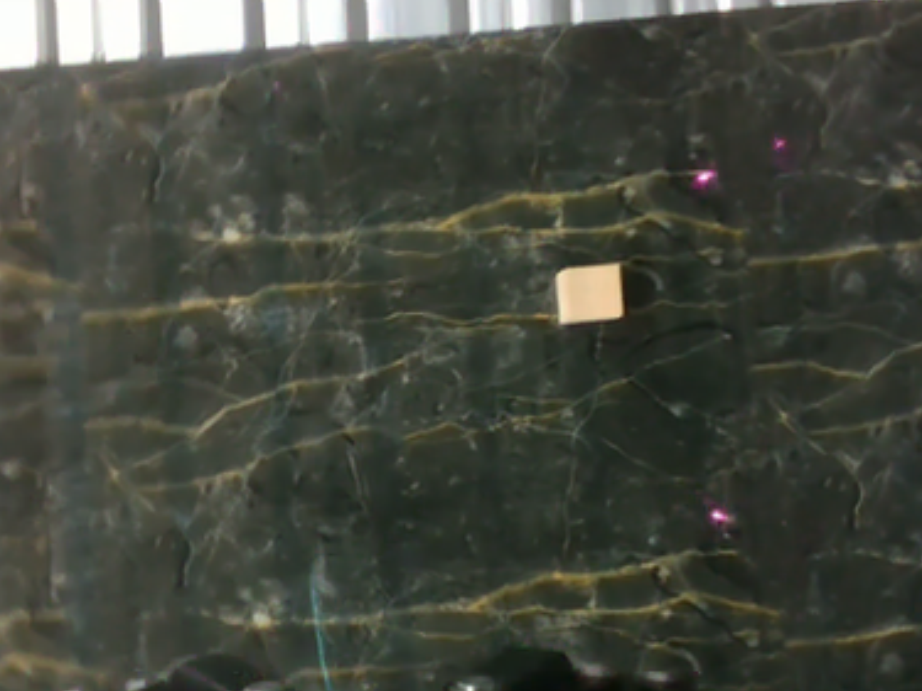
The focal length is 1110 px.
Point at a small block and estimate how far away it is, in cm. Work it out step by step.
Position in the image: (588, 284)
Opposite edges: (556, 296), (620, 291)
Apparent size = √((620 - 556)² + (296 - 291)²) = 64 px
True size ≈ 2.4 cm
Distance from the camera = focal length · true size / apparent size = 1110 · 2.4 / 64 = 41.6 cm
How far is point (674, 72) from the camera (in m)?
0.429
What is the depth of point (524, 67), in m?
0.429
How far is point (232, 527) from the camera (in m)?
0.422
